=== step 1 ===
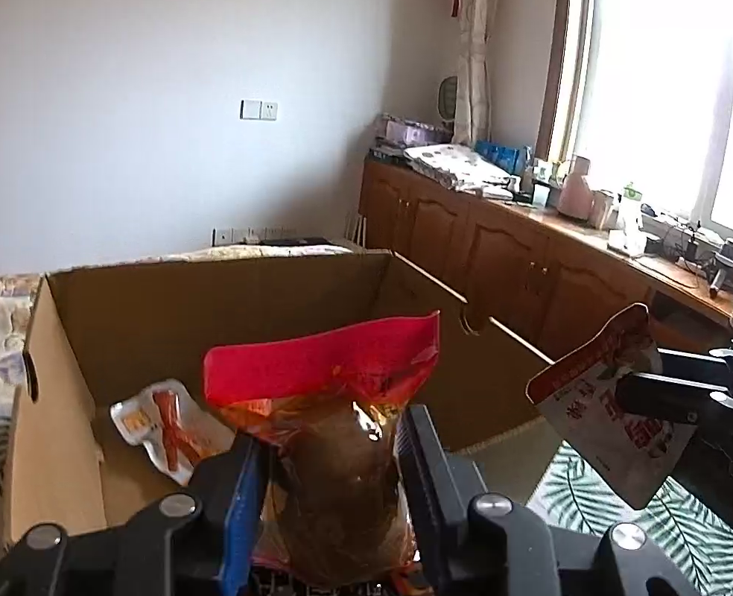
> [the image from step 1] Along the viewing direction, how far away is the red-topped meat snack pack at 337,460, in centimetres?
9.9 centimetres
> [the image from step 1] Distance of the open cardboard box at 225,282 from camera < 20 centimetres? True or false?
False
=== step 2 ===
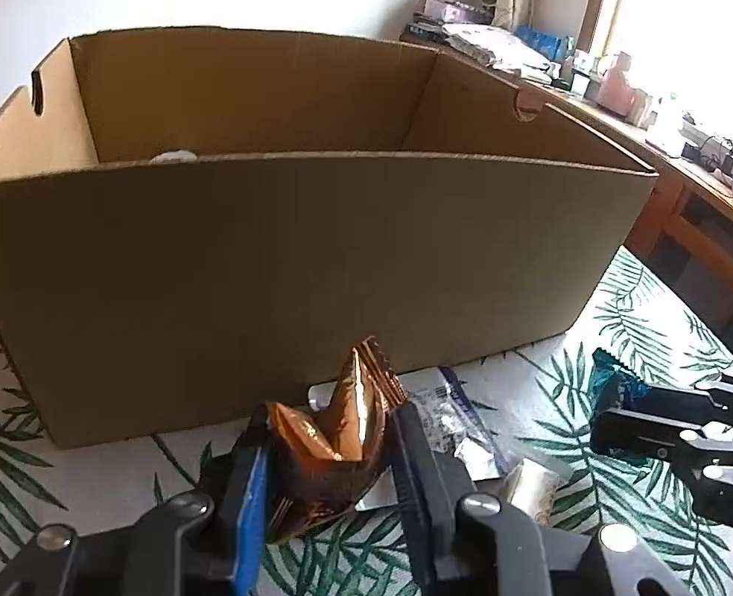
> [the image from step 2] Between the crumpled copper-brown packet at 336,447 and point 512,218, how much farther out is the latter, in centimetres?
7.0 centimetres
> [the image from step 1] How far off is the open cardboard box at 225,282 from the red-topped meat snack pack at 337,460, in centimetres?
27.5 centimetres
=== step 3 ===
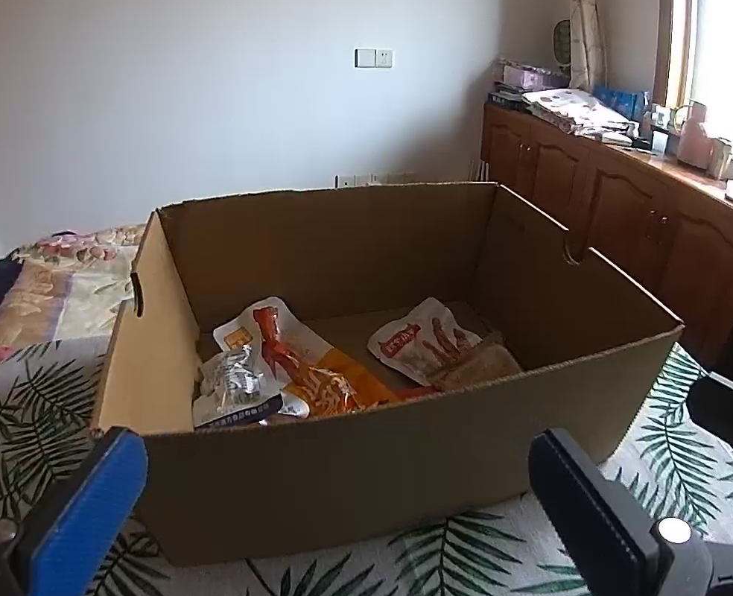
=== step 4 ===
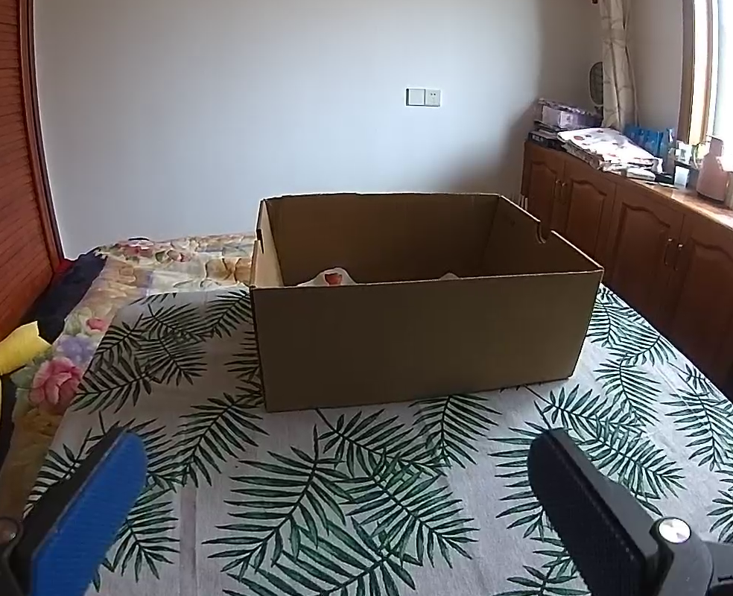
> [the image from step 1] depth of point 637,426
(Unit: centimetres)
17.6 centimetres
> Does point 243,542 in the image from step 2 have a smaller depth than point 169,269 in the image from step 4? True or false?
True
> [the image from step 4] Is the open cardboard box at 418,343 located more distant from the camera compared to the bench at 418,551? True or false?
True
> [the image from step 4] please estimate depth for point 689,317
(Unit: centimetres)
129.0 centimetres
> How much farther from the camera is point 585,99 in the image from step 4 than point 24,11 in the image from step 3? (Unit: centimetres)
97.9 centimetres
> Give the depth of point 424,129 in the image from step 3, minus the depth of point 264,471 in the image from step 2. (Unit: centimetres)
199.4 centimetres
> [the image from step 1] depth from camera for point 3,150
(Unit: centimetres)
133.2 centimetres
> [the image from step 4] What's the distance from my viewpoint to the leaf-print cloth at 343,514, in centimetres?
29.1 centimetres
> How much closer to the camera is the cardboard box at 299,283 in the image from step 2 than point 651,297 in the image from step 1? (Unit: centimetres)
98.1 centimetres
